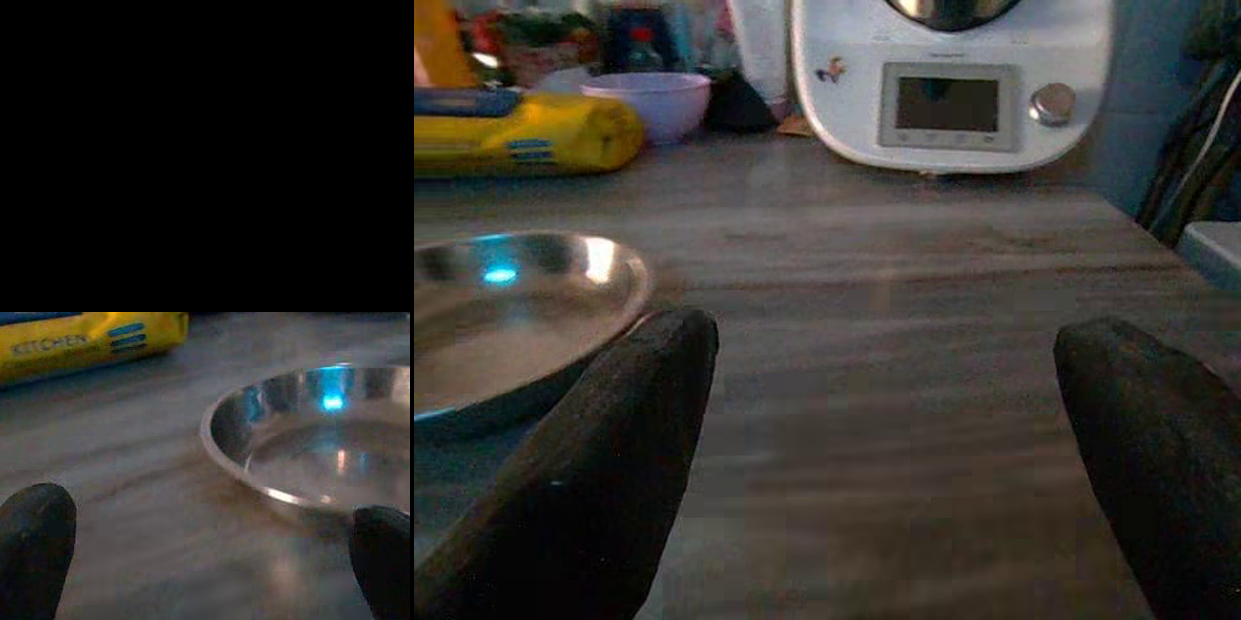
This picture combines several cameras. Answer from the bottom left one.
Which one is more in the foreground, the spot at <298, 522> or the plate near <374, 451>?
The spot at <298, 522>

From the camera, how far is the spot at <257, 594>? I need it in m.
0.149 meters

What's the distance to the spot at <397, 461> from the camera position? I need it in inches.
8.3 inches

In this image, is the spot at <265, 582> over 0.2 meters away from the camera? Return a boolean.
False

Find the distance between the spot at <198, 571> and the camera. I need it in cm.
16.1 centimeters

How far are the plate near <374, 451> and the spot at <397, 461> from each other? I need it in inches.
0.5 inches

